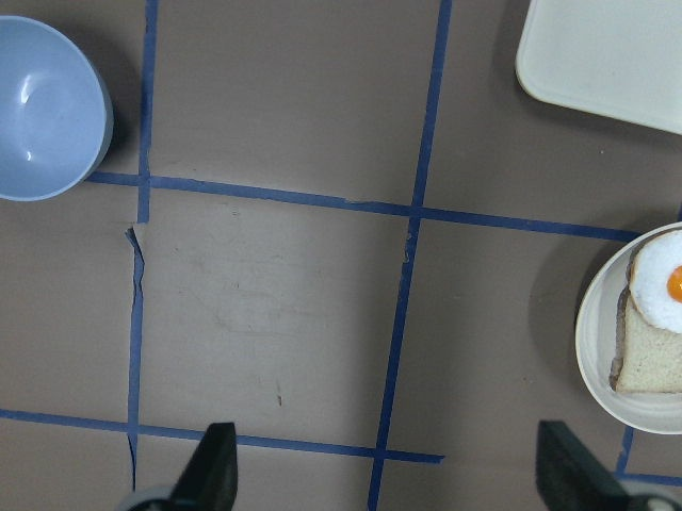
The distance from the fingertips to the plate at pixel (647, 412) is 16.3 in.
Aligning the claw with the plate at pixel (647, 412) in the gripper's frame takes 10.6 in to the right and 4.8 in down.
